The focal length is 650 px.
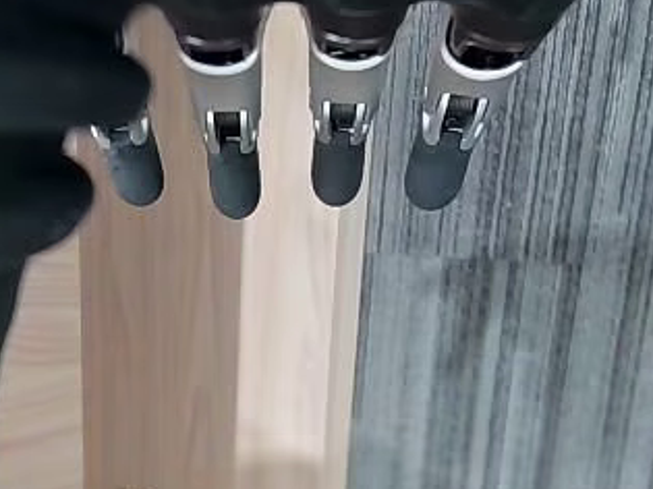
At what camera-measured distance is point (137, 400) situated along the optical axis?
72.1 cm

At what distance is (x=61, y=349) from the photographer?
0.708m

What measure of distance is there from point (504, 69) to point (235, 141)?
0.059 meters

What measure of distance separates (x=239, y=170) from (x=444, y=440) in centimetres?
55.7

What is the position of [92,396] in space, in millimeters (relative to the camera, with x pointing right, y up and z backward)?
(-281, -180, -748)

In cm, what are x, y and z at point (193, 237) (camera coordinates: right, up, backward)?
(-14.0, 1.0, -69.4)

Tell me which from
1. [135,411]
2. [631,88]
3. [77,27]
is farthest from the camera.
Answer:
[135,411]

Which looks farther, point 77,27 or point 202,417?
point 202,417

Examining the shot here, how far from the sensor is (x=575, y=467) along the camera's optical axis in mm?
622

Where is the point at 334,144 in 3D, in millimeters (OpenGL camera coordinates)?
(1, 24, -170)

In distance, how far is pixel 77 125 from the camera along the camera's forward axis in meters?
0.062

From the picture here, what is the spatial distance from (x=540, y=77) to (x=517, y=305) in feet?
0.651

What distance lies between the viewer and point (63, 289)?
71.1 centimetres

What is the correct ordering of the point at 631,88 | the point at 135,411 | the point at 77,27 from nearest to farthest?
the point at 77,27, the point at 631,88, the point at 135,411

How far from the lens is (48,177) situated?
0.059m

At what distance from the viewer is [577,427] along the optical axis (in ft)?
2.044

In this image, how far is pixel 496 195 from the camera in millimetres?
657

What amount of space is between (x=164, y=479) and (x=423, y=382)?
30.7cm

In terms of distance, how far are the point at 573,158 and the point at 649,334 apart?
6.38 inches

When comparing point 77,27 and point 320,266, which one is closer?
point 77,27

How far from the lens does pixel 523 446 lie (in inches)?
25.15

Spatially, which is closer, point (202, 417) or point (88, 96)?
point (88, 96)

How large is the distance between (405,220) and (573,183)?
147 millimetres
